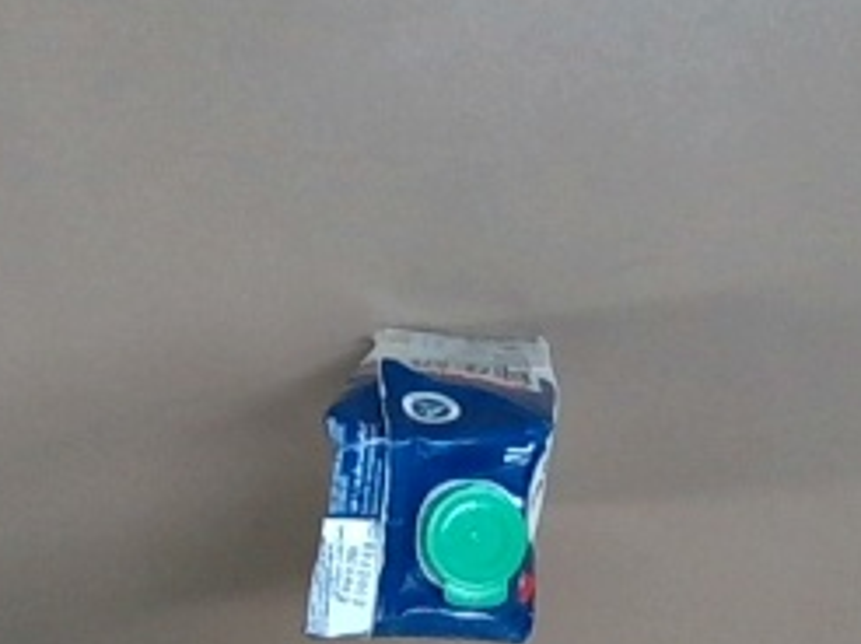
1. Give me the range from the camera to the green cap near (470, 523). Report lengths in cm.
Around 39.4 cm.
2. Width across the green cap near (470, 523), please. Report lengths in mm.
Around 32 mm across.
